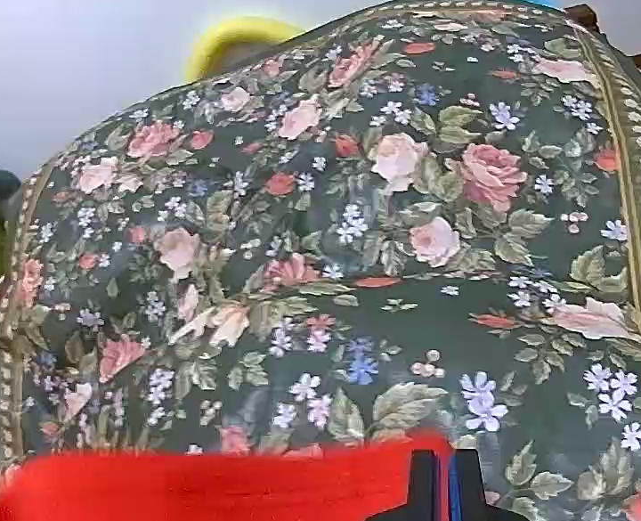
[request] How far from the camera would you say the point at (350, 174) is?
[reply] 0.412 metres
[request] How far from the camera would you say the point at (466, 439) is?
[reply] 0.226 metres
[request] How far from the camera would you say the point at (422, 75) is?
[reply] 0.441 metres
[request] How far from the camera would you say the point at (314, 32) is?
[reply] 0.644 metres
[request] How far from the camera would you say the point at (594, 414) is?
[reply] 0.210 metres
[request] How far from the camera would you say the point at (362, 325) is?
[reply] 0.282 metres
